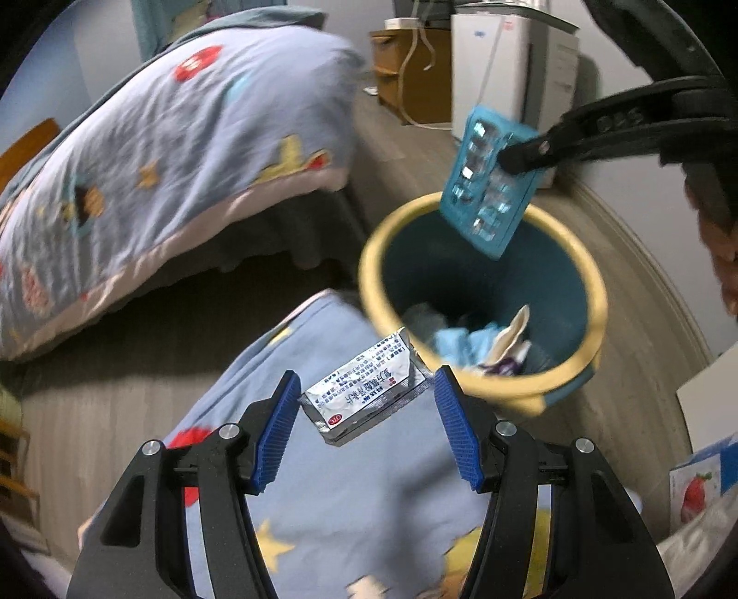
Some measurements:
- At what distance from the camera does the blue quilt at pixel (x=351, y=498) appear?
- around 7.1 inches
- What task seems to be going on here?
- throwing away used medicine packaging
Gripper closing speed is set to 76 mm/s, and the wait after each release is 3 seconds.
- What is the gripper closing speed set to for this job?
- 76 mm/s
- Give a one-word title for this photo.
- Cleanup
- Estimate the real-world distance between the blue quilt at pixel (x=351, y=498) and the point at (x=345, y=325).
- around 6.0 inches
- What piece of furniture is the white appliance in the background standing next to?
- a wooden cabinet
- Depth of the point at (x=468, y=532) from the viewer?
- around 6.0 inches
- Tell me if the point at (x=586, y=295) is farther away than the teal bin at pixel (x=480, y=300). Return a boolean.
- false
